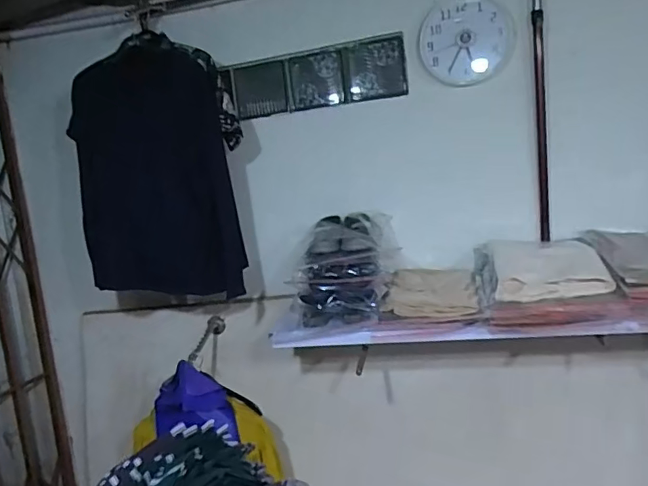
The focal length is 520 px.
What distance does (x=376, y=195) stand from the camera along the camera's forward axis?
1.731 meters

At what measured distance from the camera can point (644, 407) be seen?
1.507m

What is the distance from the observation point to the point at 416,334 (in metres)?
1.340

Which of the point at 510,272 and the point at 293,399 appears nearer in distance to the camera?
the point at 510,272

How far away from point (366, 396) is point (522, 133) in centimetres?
93.0

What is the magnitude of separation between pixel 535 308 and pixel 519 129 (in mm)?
576

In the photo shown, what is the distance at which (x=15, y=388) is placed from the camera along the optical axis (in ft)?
6.062

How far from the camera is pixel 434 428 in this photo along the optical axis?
5.478 ft

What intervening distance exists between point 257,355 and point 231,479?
67.0 cm

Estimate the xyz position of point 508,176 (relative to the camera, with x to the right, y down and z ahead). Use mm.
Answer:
(554, -202, 1613)

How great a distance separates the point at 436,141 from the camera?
5.396ft

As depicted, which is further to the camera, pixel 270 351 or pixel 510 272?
pixel 270 351

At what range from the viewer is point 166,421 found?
1.411 meters

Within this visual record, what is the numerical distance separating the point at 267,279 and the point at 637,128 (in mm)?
1198

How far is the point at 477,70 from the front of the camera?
1531 mm

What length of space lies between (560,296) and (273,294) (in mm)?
889

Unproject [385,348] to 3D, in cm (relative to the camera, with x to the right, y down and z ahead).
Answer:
(19.2, 33.3, 164.6)

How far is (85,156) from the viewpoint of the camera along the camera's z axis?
146.3 cm

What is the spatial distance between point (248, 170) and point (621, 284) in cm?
108.5

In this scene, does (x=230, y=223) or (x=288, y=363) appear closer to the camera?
(x=230, y=223)

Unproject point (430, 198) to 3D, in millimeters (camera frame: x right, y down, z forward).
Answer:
(344, -144, 1706)
